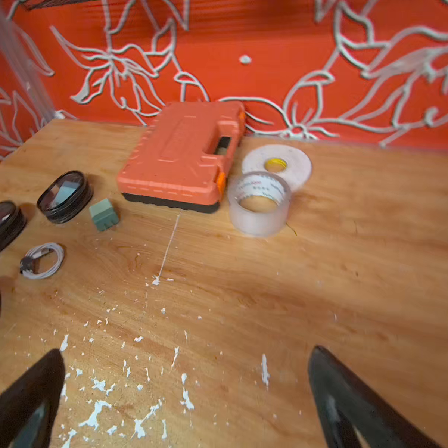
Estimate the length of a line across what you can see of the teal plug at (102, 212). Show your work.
Real size ≈ 4.9 cm
Edges: (97, 203), (110, 227)
Size in the image = √((110 - 97)² + (227 - 203)²) = 27 px
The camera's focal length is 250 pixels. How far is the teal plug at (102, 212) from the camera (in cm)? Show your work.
Distance = focal length · real size / size in the image = 250 · 4.9 / 27 = 45.4 cm
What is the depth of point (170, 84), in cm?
58.7
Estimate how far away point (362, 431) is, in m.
0.069
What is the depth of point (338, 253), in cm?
35.4
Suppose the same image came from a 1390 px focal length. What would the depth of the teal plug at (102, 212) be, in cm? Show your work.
Distance = focal length · real size / size in the image = 1390 · 4.9 / 27 = 252.3 cm
